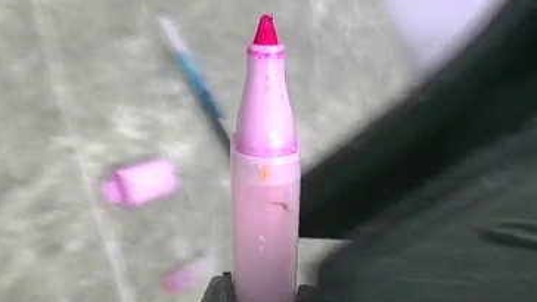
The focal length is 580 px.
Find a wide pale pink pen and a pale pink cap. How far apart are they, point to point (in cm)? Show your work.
Wide pale pink pen: at (266, 153), depth ≈ 11.0 cm
Pale pink cap: at (142, 183), depth ≈ 35.5 cm
Gap across the image ≈ 9.1 cm
Depth gap = 35.5 - 11.0 = 24.5 cm
Total distance = sqrt(gap across the image^2 + depth gap^2) = sqrt(9.1^2 + 24.5^2) = 26.1 cm
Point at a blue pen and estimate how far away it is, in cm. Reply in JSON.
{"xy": [174, 40], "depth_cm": 41.6}
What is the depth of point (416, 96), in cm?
14.4
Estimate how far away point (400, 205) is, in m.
0.110
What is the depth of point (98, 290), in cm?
33.9
